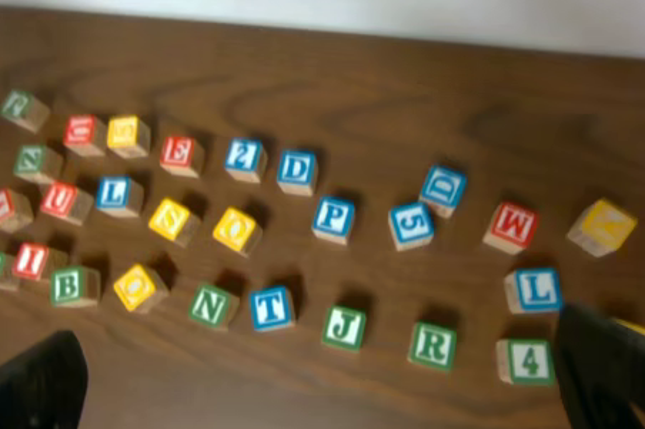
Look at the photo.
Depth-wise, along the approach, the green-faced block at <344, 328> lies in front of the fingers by 21.2 cm.
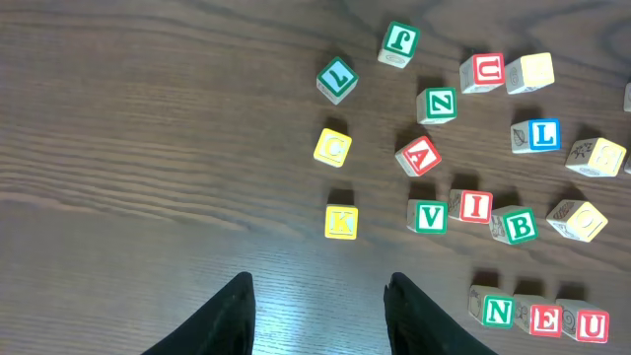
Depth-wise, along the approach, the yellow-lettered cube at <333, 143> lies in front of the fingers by 22.0 cm.
